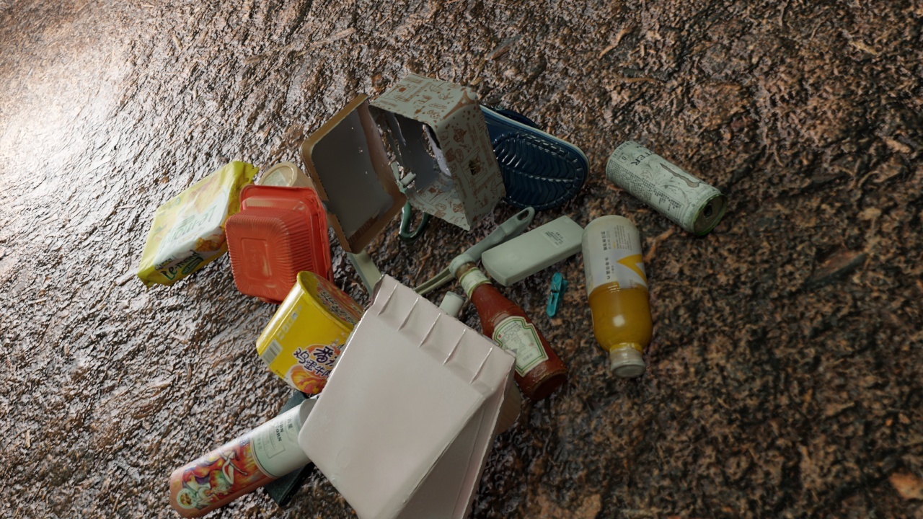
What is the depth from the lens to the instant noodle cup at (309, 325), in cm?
86.6
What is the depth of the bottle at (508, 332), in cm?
78.7
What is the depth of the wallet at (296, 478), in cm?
85.2
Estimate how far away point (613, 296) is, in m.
0.711
